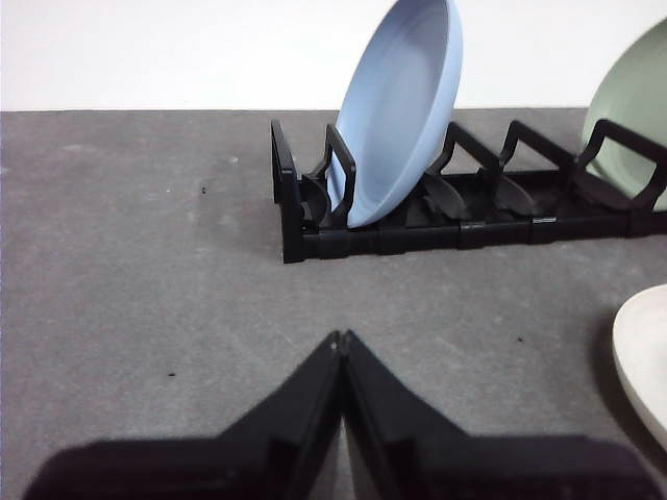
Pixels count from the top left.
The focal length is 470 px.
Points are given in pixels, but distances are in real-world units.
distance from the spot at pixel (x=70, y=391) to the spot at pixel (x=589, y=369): 12 inches.
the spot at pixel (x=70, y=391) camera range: 10 inches.
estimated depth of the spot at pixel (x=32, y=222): 16 inches.
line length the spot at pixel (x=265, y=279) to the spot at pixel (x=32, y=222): 9 inches.
